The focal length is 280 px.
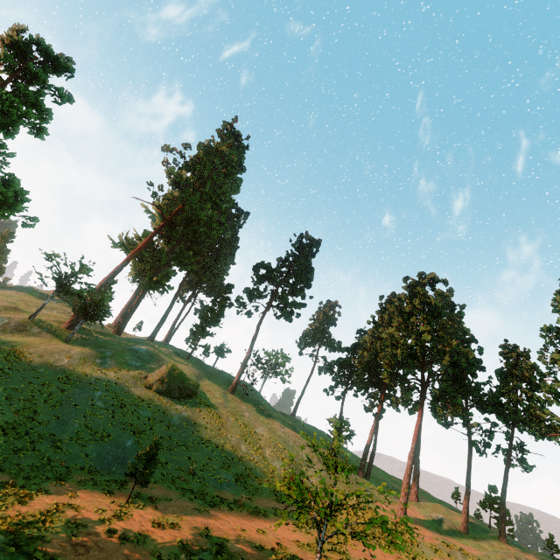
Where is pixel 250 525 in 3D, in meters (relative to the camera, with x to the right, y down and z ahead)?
(-2.01, 16.81, 19.17)

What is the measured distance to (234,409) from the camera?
126 ft

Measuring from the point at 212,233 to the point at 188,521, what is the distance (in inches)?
1633

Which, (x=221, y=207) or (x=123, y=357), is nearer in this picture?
(x=123, y=357)

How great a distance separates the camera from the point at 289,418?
195 ft

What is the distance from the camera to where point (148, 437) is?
24.6m

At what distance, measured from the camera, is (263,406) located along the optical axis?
46594 millimetres

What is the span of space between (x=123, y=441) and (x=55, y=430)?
4883 mm

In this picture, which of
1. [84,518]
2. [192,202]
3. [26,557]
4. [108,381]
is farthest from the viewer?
[192,202]

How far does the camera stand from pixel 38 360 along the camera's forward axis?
92.4 feet

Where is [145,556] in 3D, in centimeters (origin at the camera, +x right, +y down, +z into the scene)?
(-613, 1261, 1279)

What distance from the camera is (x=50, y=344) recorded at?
32.0 meters

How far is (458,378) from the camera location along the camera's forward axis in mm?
39406

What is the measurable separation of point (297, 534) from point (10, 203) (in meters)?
27.0

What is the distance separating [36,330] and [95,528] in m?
29.8

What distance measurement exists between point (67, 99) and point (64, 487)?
938 inches

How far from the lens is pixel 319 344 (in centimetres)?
6938

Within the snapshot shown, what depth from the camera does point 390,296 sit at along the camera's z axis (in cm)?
5150

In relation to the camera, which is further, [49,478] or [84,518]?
[49,478]

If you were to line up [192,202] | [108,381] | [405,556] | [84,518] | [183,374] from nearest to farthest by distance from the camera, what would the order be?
[84,518]
[405,556]
[108,381]
[183,374]
[192,202]

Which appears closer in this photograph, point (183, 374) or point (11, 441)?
point (11, 441)

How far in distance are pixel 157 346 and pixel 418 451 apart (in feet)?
148

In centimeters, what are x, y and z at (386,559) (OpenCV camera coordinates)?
(753, 1981, 1984)
